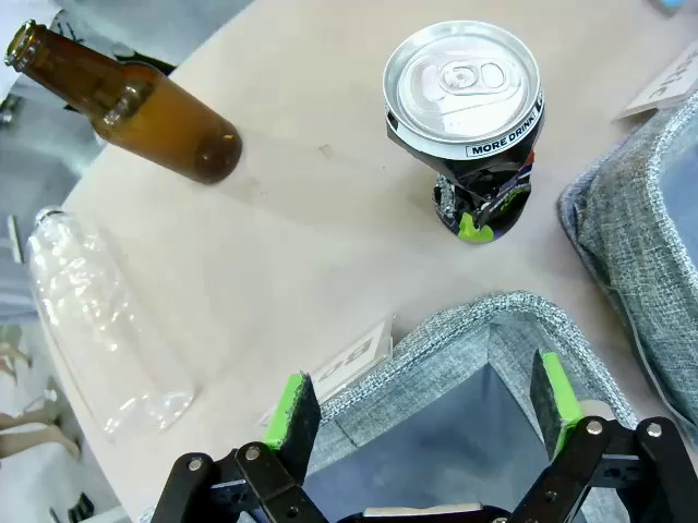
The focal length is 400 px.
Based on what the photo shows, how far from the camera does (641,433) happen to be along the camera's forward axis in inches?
3.02

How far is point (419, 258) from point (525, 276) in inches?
2.66

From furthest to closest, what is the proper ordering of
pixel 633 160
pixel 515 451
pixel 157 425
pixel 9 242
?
pixel 9 242
pixel 157 425
pixel 515 451
pixel 633 160

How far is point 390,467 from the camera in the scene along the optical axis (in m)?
0.229

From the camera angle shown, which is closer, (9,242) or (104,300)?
(104,300)

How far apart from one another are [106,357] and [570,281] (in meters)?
0.381

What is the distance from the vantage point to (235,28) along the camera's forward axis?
308mm

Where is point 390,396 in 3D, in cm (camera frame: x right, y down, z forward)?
(2.5, 7.8, 23.0)

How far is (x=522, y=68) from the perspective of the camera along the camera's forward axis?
11.2cm

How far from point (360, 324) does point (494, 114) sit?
0.166 m

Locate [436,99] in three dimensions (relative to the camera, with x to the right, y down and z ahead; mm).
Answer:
(29, -55, 121)

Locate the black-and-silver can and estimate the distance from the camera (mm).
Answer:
(464, 121), 118 mm

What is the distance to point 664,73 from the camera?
20.1cm

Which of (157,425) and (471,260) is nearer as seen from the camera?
(471,260)

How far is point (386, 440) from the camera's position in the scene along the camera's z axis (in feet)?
0.759

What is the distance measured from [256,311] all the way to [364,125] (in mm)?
150

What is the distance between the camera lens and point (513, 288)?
8.95 inches

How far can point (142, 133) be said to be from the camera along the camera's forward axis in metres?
0.209

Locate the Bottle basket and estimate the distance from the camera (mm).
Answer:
(470, 326), 163 mm
